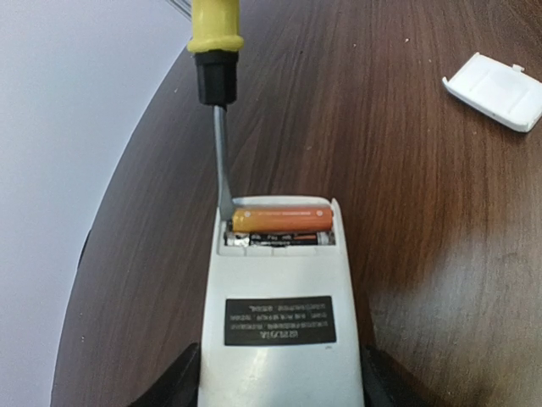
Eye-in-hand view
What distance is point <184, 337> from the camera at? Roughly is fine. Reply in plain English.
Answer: It's about 17 centimeters away.
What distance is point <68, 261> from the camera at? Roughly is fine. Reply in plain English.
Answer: It's about 46 centimeters away.
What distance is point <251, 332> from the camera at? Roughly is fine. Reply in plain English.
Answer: It's about 9 centimeters away.
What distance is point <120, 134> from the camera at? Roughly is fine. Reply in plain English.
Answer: It's about 54 centimeters away.
